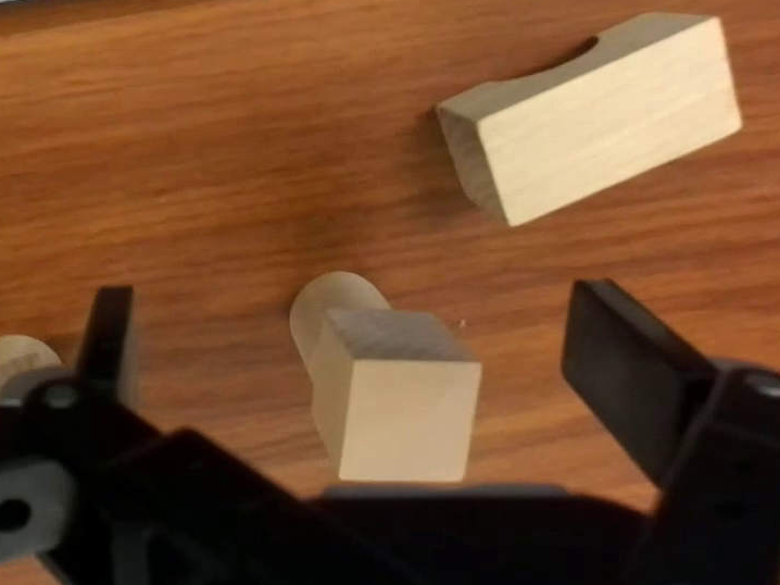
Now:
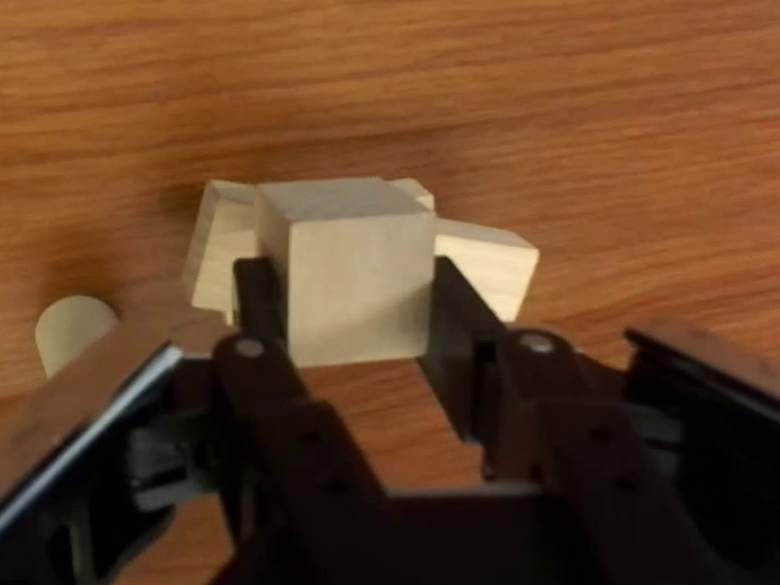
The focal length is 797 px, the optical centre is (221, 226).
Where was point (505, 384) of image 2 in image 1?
on the gripper
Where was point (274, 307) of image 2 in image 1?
on the gripper
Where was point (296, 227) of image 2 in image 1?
moved
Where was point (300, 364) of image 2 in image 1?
on the gripper
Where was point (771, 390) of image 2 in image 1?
on the gripper
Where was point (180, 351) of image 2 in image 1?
on the gripper
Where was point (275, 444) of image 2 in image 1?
on the gripper
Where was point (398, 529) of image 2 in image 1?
on the gripper
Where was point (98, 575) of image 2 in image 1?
on the gripper
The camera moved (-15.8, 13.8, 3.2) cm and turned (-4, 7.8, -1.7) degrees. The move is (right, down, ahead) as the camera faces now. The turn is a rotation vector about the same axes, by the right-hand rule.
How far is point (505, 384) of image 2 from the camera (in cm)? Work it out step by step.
Match in image 1: it moves with the camera, so can't triangulate
Depth by eye ~ 11.6 cm
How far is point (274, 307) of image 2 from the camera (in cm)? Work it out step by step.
Match in image 1: it moves with the camera, so can't triangulate
Depth by eye ~ 15.0 cm
